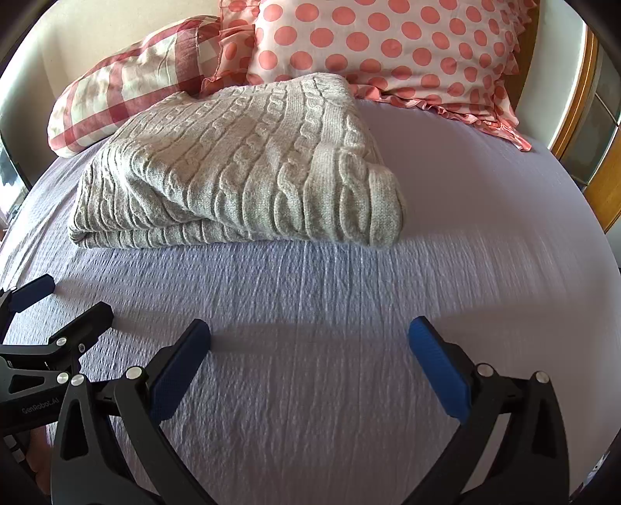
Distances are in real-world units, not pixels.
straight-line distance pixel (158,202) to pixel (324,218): 9.0 centimetres
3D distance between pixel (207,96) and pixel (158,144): 23.7 centimetres
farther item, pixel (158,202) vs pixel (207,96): Pixel (207,96)
